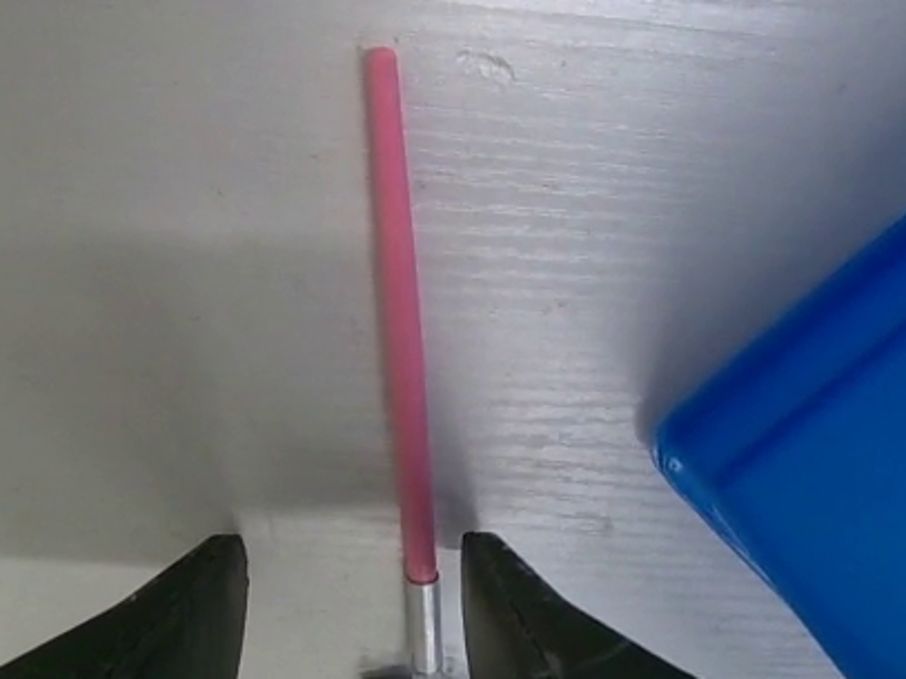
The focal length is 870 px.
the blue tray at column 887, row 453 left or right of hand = Right
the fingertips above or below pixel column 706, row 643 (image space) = Above
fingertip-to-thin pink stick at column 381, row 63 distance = 0.077 m
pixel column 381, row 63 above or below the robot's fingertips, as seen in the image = Above
